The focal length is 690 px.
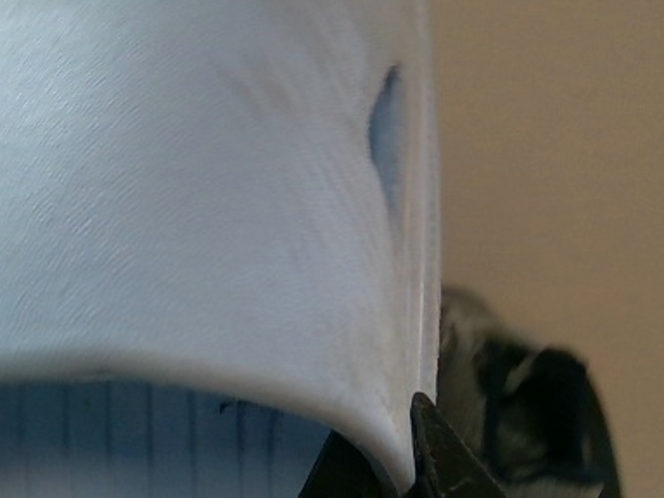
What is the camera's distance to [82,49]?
8.1cm

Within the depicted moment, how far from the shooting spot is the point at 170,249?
0.226 feet

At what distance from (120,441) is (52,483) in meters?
0.014

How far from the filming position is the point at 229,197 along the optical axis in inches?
2.89

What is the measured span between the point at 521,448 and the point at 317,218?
1.195 ft

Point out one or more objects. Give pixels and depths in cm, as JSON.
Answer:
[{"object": "grey sneaker", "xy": [542, 445], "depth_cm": 38.9}]

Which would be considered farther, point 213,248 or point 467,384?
point 467,384

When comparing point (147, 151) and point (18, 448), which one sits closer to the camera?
point (147, 151)

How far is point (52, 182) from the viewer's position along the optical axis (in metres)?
0.072

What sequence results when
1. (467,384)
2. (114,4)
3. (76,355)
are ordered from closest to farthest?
(76,355) < (114,4) < (467,384)

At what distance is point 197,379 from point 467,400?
0.327 m

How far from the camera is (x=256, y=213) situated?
0.074 meters

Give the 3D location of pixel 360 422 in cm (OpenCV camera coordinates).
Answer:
(0.3, 1.9, 7.5)

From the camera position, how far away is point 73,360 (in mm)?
63

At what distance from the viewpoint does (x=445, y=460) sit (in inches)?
3.10

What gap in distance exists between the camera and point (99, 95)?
0.252 feet

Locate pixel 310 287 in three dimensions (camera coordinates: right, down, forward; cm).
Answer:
(-0.2, 0.4, 7.4)
